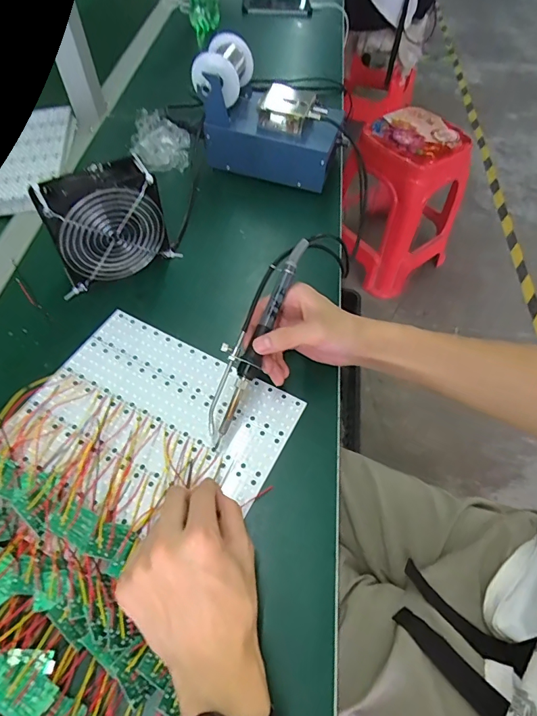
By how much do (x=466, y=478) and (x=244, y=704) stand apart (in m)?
1.070

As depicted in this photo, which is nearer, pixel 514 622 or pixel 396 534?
pixel 514 622

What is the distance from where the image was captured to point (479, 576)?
45.3 centimetres

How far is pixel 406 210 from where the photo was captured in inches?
51.39

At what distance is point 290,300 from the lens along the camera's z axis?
41.1cm

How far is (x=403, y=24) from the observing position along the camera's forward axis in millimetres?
1592

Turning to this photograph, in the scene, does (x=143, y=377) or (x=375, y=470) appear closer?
(x=143, y=377)

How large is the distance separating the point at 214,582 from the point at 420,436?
1.057m

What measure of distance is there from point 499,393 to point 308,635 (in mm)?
271

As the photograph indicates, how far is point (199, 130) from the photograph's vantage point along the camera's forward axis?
615mm

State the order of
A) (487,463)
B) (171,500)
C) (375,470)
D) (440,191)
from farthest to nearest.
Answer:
(440,191) > (487,463) > (375,470) > (171,500)

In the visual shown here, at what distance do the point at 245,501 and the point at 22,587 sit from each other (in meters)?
0.180

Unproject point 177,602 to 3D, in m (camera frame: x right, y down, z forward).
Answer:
(-0.058, 0.155, 0.267)

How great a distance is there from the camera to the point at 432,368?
41.1 centimetres

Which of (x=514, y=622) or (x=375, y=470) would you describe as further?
(x=375, y=470)

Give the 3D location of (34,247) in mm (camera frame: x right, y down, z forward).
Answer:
(-299, -142, 540)

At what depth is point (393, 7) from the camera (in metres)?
1.523

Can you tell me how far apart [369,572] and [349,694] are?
0.446 feet

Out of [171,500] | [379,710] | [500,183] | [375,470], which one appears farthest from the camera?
[500,183]

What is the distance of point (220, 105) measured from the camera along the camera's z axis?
1.836 feet

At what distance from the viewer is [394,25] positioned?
1.580 metres

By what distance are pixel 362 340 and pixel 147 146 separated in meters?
0.443

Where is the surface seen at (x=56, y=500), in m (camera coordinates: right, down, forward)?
(-0.180, 0.121, 0.359)
